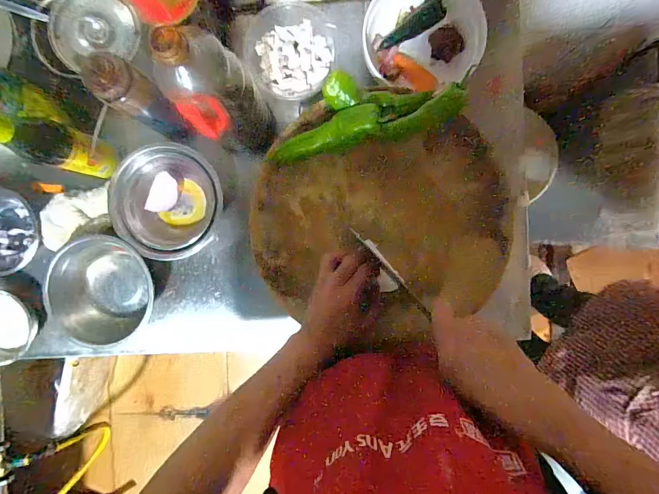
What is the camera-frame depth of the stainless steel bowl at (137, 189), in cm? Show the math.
Edges: (165, 141), (165, 260)
Physical size across the line of sight ≈ 19.5 cm
Size in pixels = 260 - 141 = 119 px
Focal length ≈ 360 px
Distance from the camera = focal length · physical size / size in pixels = 360 · 19.5 / 119 = 59.0 cm
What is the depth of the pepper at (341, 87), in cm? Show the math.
Edges: (338, 69), (338, 110)
Physical size across the line of sight ≈ 5.7 cm
Size in pixels = 110 - 69 = 41 px
Distance from the camera = focal length · physical size / size in pixels = 360 · 5.7 / 41 = 50.0 cm
